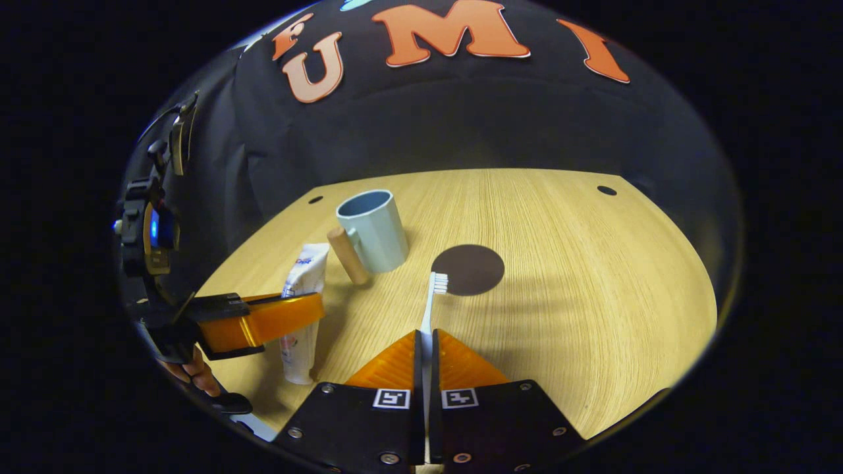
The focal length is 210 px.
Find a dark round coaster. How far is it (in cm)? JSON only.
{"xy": [469, 269], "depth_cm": 26.5}
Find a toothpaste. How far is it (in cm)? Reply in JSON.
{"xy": [301, 349], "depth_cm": 15.2}
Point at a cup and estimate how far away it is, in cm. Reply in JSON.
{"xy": [373, 231], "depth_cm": 24.5}
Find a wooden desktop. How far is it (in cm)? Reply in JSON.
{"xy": [580, 289], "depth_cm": 19.5}
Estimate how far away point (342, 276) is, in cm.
30.6
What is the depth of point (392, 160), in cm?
62.6
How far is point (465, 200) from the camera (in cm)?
42.6
